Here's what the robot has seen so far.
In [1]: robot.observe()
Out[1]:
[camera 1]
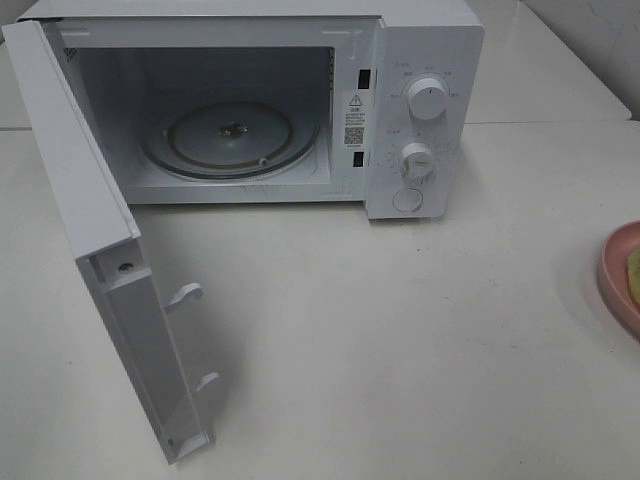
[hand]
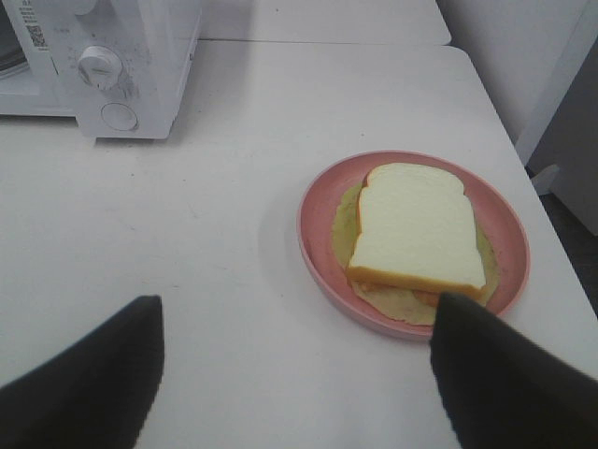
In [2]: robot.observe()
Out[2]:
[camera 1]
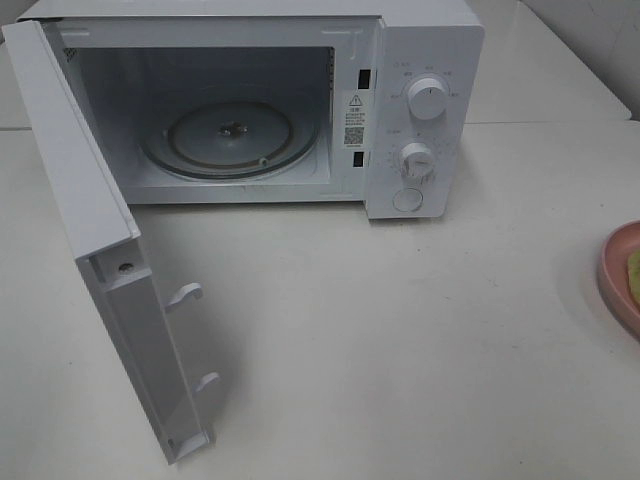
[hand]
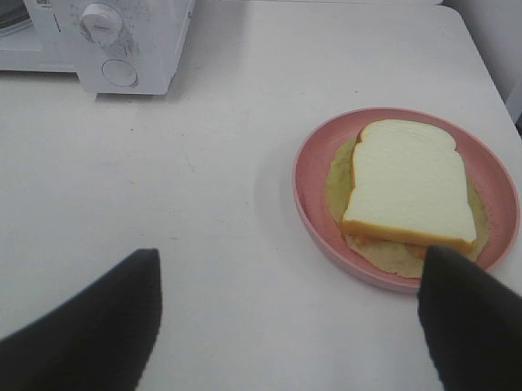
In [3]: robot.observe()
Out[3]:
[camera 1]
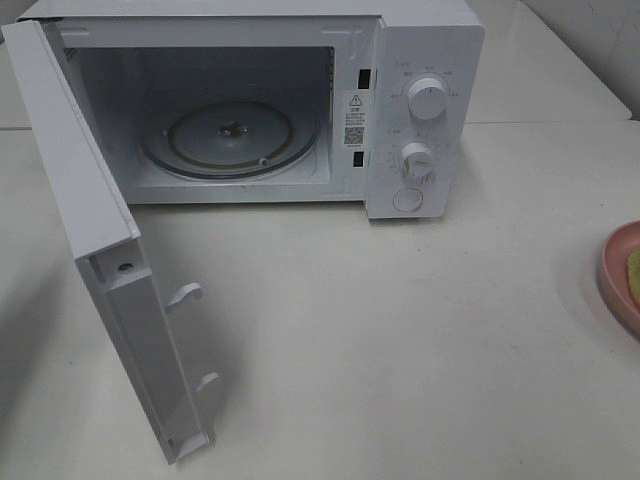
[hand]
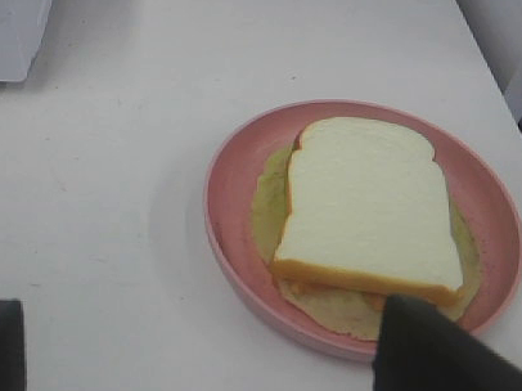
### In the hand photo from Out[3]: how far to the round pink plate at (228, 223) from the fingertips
Roughly 31.4 cm.

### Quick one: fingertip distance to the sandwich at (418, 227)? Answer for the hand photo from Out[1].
29.6 cm, roughly.

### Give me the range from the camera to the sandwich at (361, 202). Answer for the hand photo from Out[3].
It's about 39.9 cm away.

